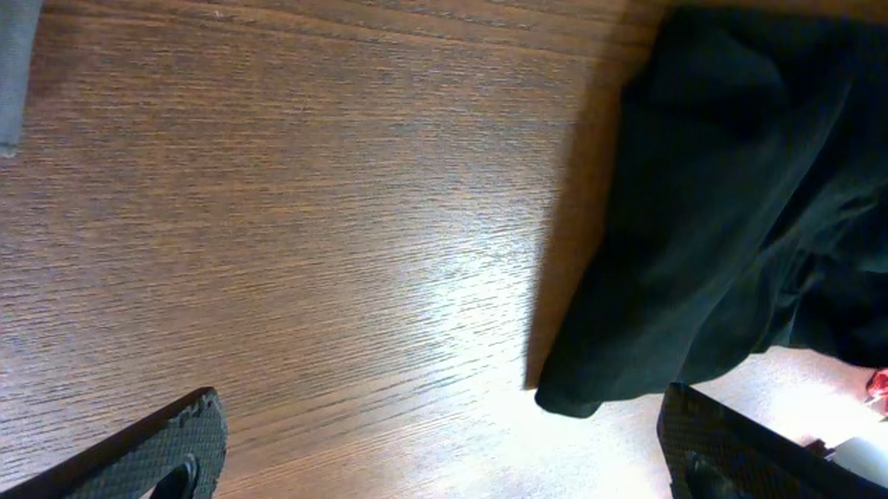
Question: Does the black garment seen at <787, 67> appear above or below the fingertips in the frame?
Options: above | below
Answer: above

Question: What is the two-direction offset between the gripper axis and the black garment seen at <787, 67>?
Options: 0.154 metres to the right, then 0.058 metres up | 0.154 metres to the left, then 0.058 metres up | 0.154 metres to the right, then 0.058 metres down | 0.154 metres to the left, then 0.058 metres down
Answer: 0.154 metres to the right, then 0.058 metres up

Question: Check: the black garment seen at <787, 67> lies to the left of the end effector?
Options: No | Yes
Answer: No

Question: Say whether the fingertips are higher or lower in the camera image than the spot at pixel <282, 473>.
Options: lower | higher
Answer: higher

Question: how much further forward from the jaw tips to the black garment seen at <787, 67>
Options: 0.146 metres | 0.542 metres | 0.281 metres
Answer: 0.146 metres

